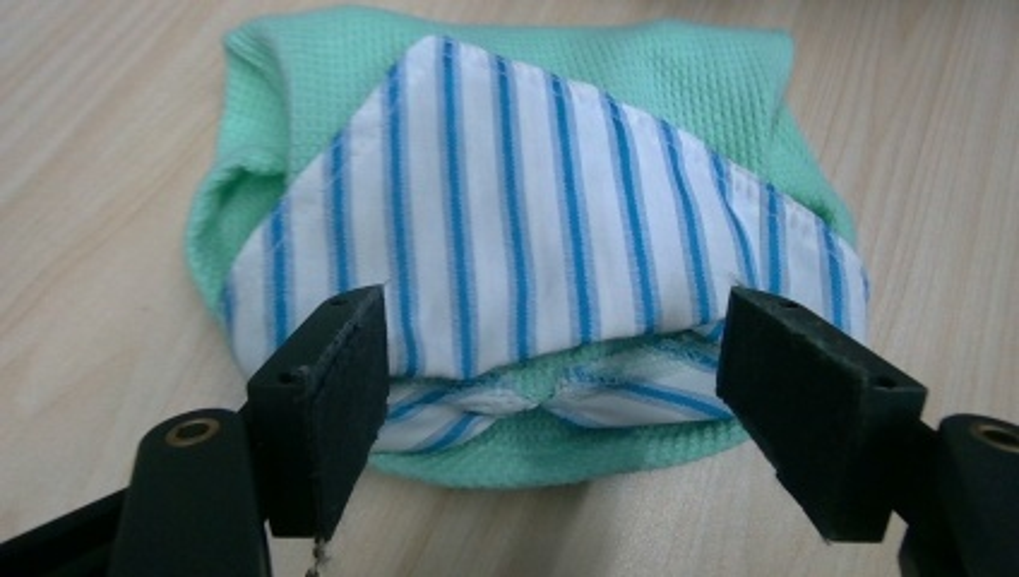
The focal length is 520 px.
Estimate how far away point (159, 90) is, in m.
0.155
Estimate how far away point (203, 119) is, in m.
0.153
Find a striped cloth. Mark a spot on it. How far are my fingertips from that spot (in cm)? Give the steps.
Where the fingertips would meet: pixel (556, 318), depth ≈ 11.2 cm
Striped cloth: pixel (553, 227), depth ≈ 11.7 cm
Forward = object depth - fingertip depth = 11.7 - 11.2 = 0.5 cm
Right of the fingertips ≈ 0.0 cm
Down from the fingertips ≈ -2.0 cm
Total distance = sqrt(forward^2 + right^2 + down^2) = sqrt(0.5^2 + 0.0^2 + (-2.0)^2) = 2.1 cm
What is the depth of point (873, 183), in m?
0.166
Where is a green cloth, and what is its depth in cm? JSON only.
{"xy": [702, 75], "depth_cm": 13.8}
